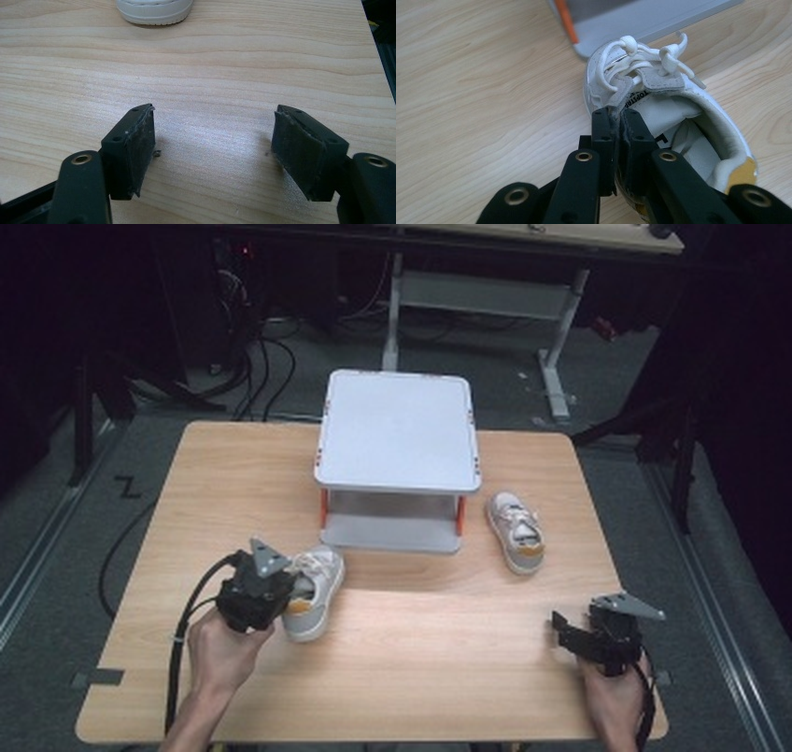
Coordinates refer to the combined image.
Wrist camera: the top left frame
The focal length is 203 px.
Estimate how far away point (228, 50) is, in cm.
13.9
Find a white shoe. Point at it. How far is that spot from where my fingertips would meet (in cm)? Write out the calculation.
Where the fingertips would meet: pixel (213, 127), depth ~ 11.2 cm
White shoe: pixel (154, 11), depth ~ 13.6 cm
Forward = object depth - fingertip depth = 13.6 - 11.2 = 2.4 cm
Right of the fingertips ~ -3.8 cm
Down from the fingertips ~ -7.6 cm
Total distance = sqrt(forward**2 + right**2 + down**2) = sqrt(2.4**2 + (-3.8)**2 + (-7.6)**2) = 8.8 cm
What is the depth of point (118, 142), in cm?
6.3
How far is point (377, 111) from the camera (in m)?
0.12
